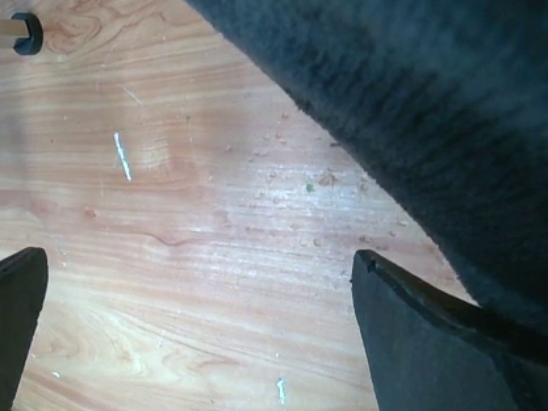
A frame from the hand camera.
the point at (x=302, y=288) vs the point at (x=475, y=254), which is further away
the point at (x=302, y=288)
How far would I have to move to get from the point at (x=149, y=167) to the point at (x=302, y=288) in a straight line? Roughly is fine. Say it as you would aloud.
four inches
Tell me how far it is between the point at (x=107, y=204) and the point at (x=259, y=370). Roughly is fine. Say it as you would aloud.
five inches
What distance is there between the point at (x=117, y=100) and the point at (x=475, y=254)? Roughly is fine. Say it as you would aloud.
eight inches
